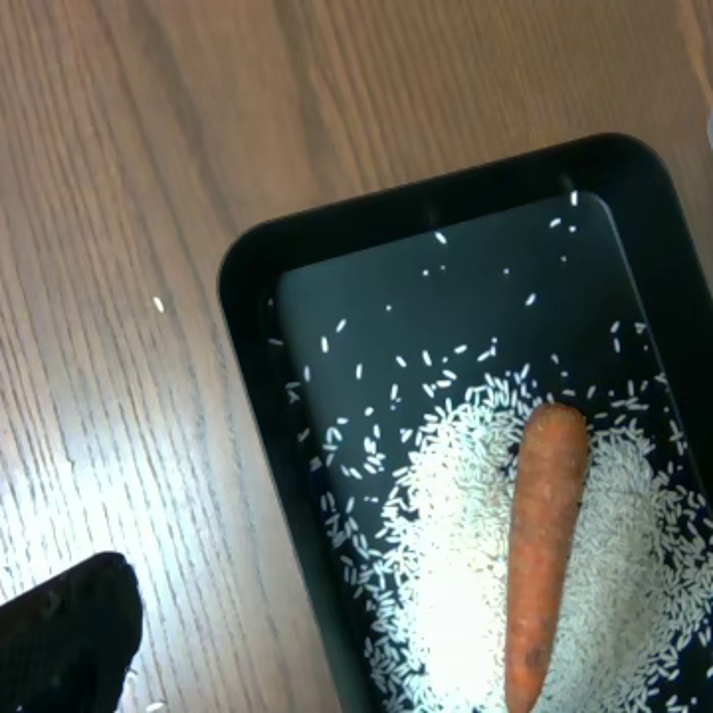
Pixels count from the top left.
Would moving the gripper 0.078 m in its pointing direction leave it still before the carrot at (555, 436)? Yes.
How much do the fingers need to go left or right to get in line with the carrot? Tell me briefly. Just about 0.049 m to the right.
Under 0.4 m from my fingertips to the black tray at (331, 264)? Yes.
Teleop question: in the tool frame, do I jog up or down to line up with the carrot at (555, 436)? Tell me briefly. Move down.
